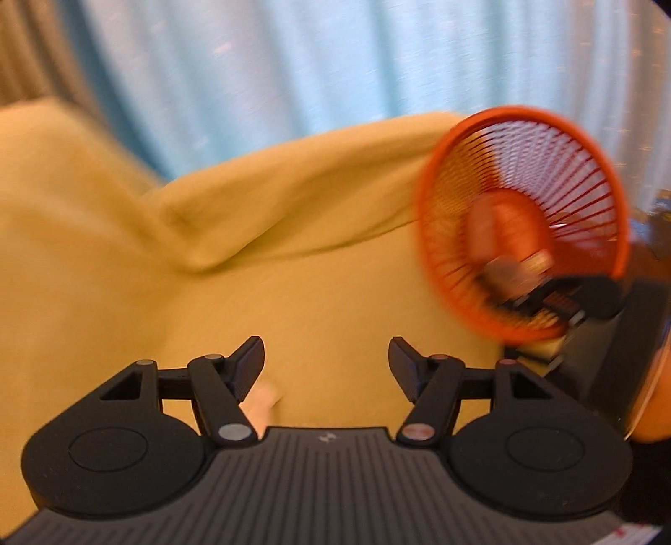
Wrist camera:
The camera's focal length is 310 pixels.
What's the camera depth reading for the spot at pixel (581, 349)? Tell me briefly.
Answer: Estimated at 17.1 centimeters.
What's the camera depth reading for the spot at pixel (164, 97)? Tell me briefly.
Answer: Estimated at 42.5 centimeters.
What's the camera depth reading for the spot at pixel (134, 139)? Tell me briefly.
Answer: Estimated at 46.9 centimeters.
What's the camera depth reading for the spot at pixel (115, 133)? Tell me briefly.
Answer: Estimated at 44.1 centimeters.
